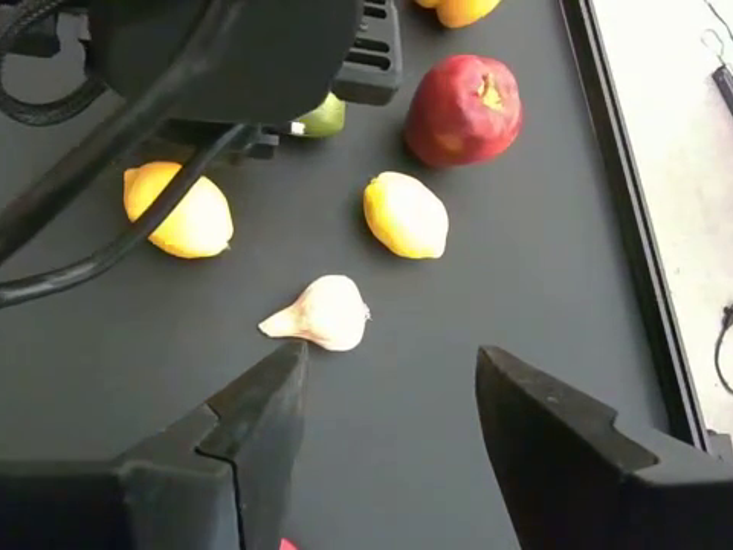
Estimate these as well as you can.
Prompt: Work out how much farther point 692,291 lies from the camera than the white garlic bulb near 316,312 does. Report lengths in inches. Digits only.
Response: 58.2

Prompt: Range to point 439,81 in inches? Digits only.
Response: 13.4

Prompt: I need the actual distance from the white garlic bulb near 316,312 to point 297,439, not the on-screen one. Report lengths in inches. Digits only.
Response: 8.3

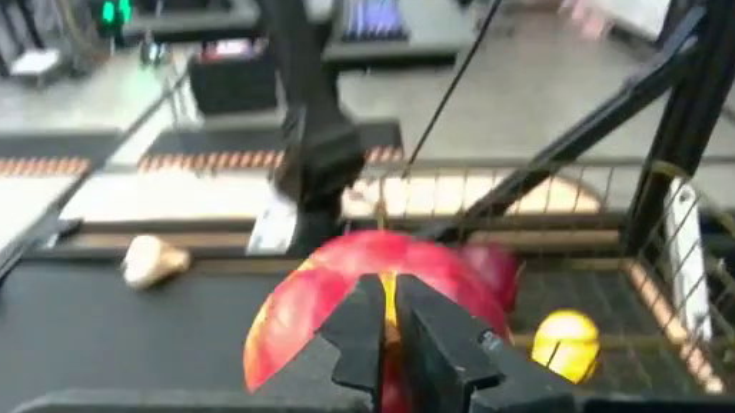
Prompt: Work out how much farther point 30,320 lies from the camera than the apple near 313,305 does. Report lengths in inches. Digits only.
Response: 13.9

Prompt: Range to point 368,317 in inches? Digits only.
Response: 3.2

Prompt: I need the actual distance from point 368,317 to the apple near 313,305, not the on-screen one. Report lengths in inches. Digits only.
Response: 1.4

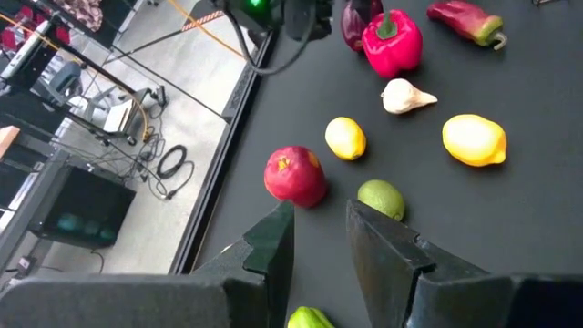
Prompt: Work out how much farther point 91,261 lies from the camera than point 302,306 does. Report lengths in inches. Digits only.
Response: 77.2

Prompt: Range to the red apple near 295,178 in inches? Digits only.
Response: 14.2

Prompt: I need the actual distance from point 312,71 to the red apple near 295,178, not the on-screen one. Report lengths in inches. Digits only.
Response: 10.7

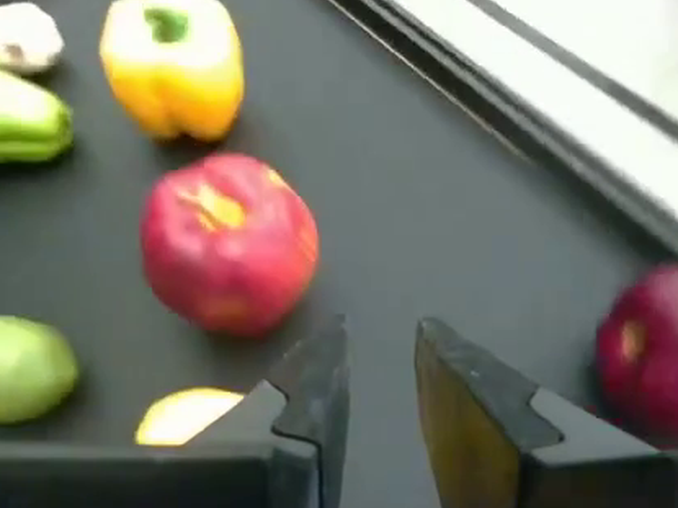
Prompt: Work out how much farther point 311,25 lies from the camera than point 548,410 does. Report lengths in inches. Digits only.
Response: 13.4

Prompt: Range to point 79,89 in inches? Digits only.
Response: 14.8

Prompt: I need the actual distance from point 664,379 to point 582,356, not the on-screen one. Report lengths in inches. Digits only.
Response: 1.9

